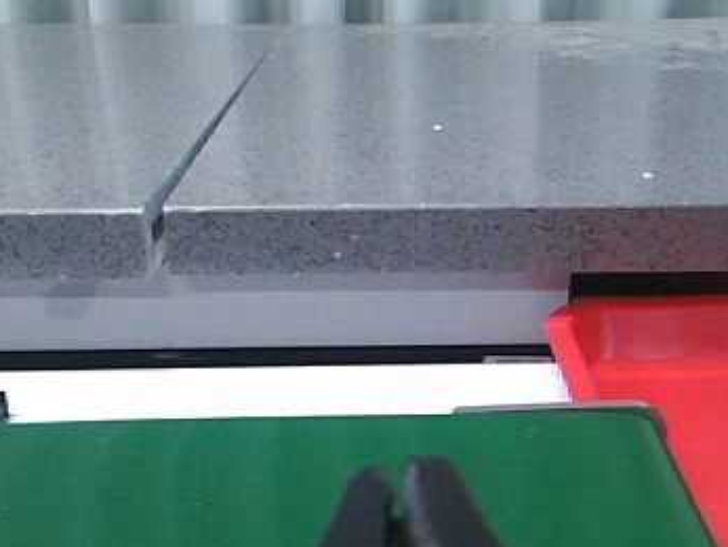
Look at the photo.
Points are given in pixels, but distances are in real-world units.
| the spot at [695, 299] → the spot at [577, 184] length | 87 mm |
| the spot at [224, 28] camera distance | 1040 mm |
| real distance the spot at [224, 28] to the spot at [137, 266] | 557 mm |
